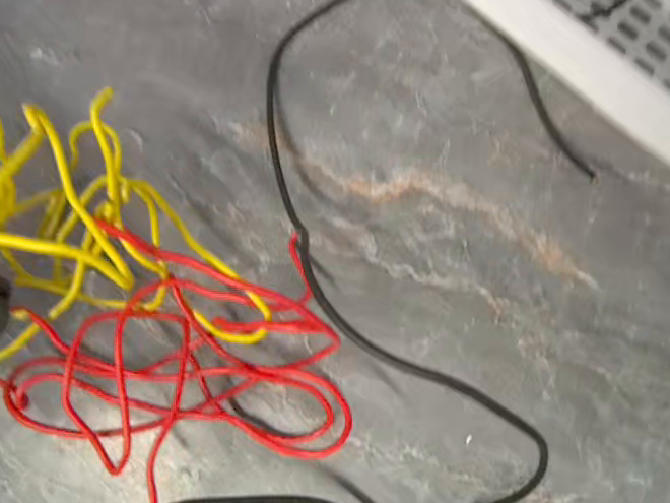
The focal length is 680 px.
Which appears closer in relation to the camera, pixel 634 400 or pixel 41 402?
pixel 634 400

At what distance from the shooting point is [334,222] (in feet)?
1.04

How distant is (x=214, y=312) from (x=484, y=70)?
0.532 feet

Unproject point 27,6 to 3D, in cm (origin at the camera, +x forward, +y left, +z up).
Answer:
(36.6, 15.5, 12.0)

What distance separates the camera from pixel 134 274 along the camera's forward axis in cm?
33.1

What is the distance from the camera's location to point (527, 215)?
299 mm

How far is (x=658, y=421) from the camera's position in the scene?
277 mm

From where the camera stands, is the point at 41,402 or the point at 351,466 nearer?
the point at 351,466

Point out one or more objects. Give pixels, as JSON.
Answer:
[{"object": "thin black cable", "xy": [273, 112]}]

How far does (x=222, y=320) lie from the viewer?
0.32 m

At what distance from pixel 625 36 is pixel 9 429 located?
322 millimetres

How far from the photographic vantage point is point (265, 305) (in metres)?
0.32

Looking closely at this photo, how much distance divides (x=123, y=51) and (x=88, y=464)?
0.18 metres

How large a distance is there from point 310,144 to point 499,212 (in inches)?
3.70

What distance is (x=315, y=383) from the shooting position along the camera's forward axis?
1.013 ft

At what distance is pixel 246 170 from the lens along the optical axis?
1.080 ft

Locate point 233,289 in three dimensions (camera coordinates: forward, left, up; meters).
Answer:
(0.322, 0.043, -0.014)

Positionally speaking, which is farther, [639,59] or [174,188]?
[174,188]
